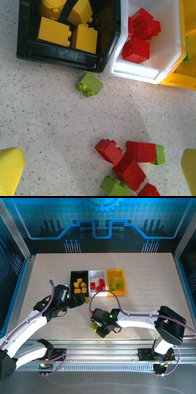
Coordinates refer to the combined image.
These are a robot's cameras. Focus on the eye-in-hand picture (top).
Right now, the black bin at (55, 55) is 159 mm from the gripper tips.
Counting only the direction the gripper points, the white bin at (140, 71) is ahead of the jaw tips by 194 mm.
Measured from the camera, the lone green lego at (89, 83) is 232 mm away.
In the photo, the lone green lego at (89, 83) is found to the left of the gripper.
